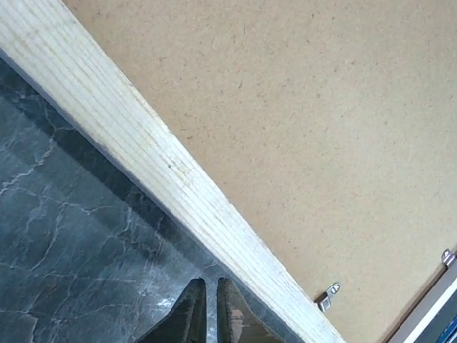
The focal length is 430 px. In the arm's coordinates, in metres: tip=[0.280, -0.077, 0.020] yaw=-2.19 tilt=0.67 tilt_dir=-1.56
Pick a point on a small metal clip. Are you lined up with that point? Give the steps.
Small metal clip: at (324, 301)
Spot straight below the gripper: (188, 266)
Gap right in the picture ~ 0.070 m
Gap up in the picture ~ -0.043 m
Picture right, in the arm's axes = (cos(yaw), sin(yaw)) = (cos(-2.19), sin(-2.19)) = (-0.580, -0.814)
Picture up, in the arm's axes = (-sin(yaw), cos(yaw)) = (0.814, -0.580)
Move = gap right * picture right + gap up * picture up = 0.070 * (-0.580, -0.814) + (-0.043) * (0.814, -0.580) = (-0.076, -0.032) m
Goal = tip + move = (0.280, -0.077) + (-0.076, -0.032) = (0.204, -0.109) m
Length of the move = sqrt((-0.076)**2 + (-0.032)**2) = 0.082 m
Lined up (within 0.02 m)? 0.082 >= 0.02, so no
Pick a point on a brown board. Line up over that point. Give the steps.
Brown board: at (365, 108)
Spot straight below the gripper: (188, 266)
Gap right in the picture ~ 0.073 m
Gap up in the picture ~ 0.051 m
Picture right, in the arm's axes = (cos(yaw), sin(yaw)) = (cos(-2.19), sin(-2.19)) = (-0.580, -0.814)
Picture up, in the arm's axes = (-sin(yaw), cos(yaw)) = (0.814, -0.580)
Move = gap right * picture right + gap up * picture up = 0.073 * (-0.580, -0.814) + 0.051 * (0.814, -0.580) = (-0.001, -0.089) m
Goal = tip + move = (0.280, -0.077) + (-0.001, -0.089) = (0.279, -0.166) m
Length of the move = sqrt((-0.001)**2 + (-0.089)**2) = 0.089 m
Lined up already (within 0.02 m)? 0.089 >= 0.02, so no
